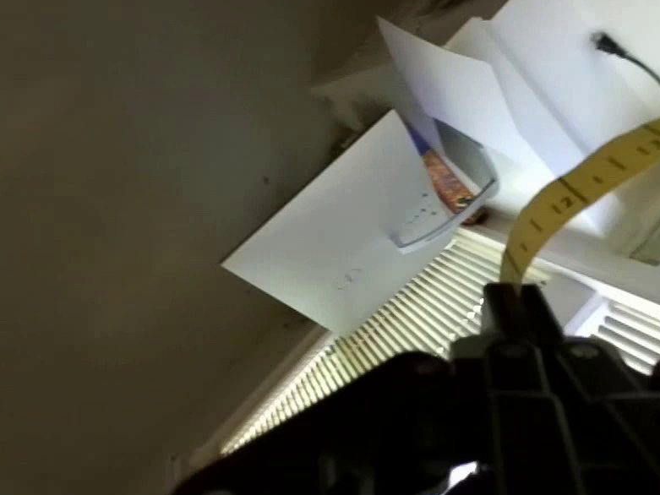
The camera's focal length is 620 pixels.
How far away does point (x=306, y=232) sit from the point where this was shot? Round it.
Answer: 1.00 m.
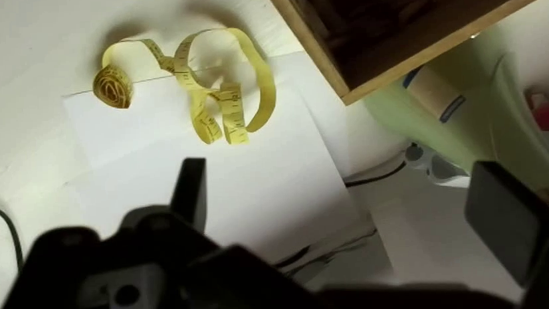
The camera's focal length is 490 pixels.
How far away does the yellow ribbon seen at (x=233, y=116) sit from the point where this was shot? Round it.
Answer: 0.46 m.
